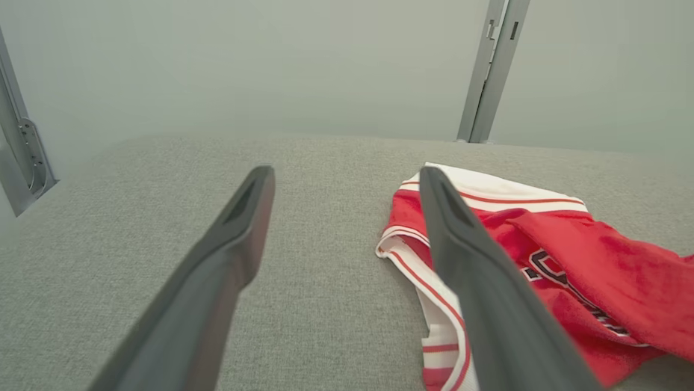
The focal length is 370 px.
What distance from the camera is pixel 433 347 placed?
245 mm

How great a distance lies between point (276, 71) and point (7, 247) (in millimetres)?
553

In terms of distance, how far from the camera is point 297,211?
0.347 metres

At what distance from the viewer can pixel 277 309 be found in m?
0.262

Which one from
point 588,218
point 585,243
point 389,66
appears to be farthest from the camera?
point 389,66

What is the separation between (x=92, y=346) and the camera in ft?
0.751

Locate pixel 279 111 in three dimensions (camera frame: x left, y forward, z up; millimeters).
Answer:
(151, 785, 186)

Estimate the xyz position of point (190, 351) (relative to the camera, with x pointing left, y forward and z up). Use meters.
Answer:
(0.026, 0.063, -0.026)

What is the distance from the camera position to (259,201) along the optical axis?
0.300ft

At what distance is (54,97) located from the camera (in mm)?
737

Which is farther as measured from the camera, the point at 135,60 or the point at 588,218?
the point at 135,60

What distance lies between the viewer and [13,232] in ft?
1.032

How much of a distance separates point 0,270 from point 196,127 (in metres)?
0.566

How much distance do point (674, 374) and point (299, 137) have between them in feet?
1.372

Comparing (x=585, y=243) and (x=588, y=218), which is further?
(x=588, y=218)

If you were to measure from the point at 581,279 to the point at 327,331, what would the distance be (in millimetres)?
170

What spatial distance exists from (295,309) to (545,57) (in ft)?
2.464

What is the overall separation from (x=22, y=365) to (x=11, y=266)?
0.347 feet

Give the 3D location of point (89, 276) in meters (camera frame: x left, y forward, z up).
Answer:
(0.197, 0.273, -0.063)

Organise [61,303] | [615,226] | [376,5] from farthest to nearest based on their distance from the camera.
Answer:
[376,5]
[615,226]
[61,303]

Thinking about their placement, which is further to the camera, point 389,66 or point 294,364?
point 389,66

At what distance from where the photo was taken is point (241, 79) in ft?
2.425

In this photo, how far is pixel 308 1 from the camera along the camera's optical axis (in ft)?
2.170
